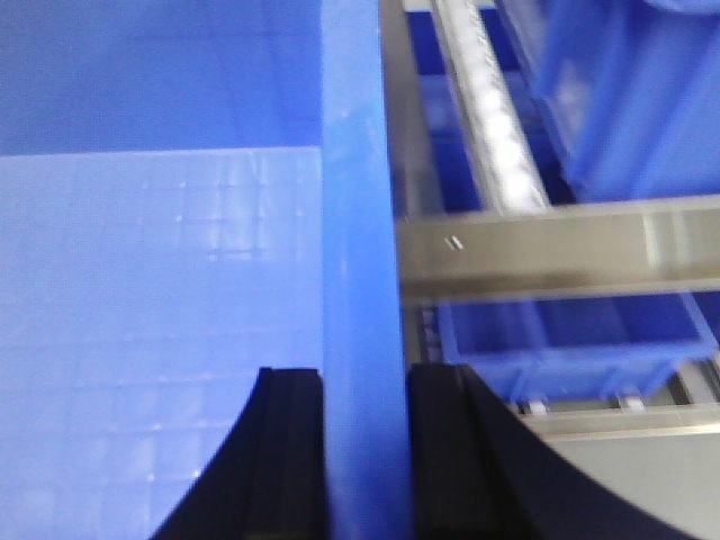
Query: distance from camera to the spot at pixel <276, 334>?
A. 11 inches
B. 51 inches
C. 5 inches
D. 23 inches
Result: A.
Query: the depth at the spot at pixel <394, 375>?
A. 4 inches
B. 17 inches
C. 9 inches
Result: A.
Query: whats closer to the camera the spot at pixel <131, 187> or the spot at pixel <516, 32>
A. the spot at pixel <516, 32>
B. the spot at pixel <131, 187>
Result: B.
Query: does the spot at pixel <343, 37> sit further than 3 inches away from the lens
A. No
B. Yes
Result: B.
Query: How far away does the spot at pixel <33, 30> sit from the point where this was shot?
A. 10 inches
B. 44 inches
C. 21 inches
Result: A.
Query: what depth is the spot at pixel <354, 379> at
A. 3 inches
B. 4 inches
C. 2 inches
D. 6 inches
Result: B.
